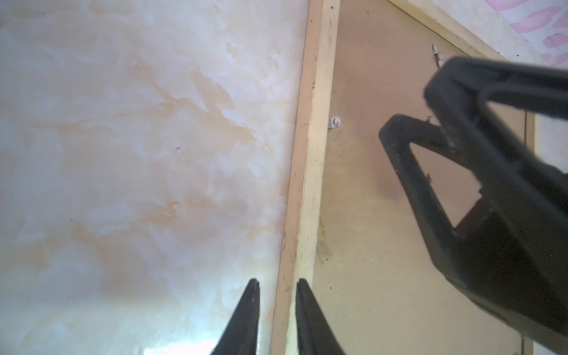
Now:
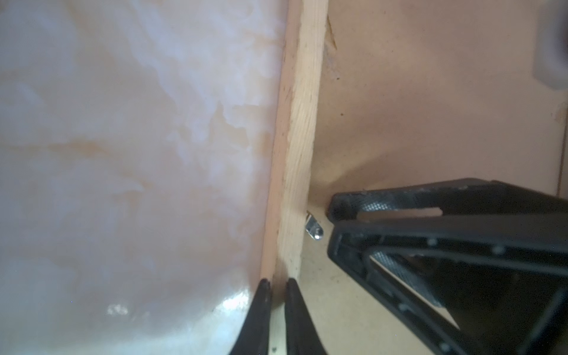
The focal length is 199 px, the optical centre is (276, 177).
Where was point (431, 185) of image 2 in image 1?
moved
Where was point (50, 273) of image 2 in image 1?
out of view
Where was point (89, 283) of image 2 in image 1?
out of view
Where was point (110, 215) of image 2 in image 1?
out of view
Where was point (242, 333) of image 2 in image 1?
on the gripper
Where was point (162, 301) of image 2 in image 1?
out of view
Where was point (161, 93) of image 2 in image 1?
[173, 297]
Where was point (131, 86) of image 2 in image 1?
[150, 298]
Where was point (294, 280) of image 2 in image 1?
on the gripper
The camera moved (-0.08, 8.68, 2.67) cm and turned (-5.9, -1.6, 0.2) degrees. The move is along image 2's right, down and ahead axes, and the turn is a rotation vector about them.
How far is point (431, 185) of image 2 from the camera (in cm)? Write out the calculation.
Match in image 1: it moved, so can't triangulate
Estimated depth ≈ 10.1 cm
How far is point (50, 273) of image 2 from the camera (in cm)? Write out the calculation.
Match in image 1: out of view, so can't triangulate
Estimated depth ≈ 8.1 cm
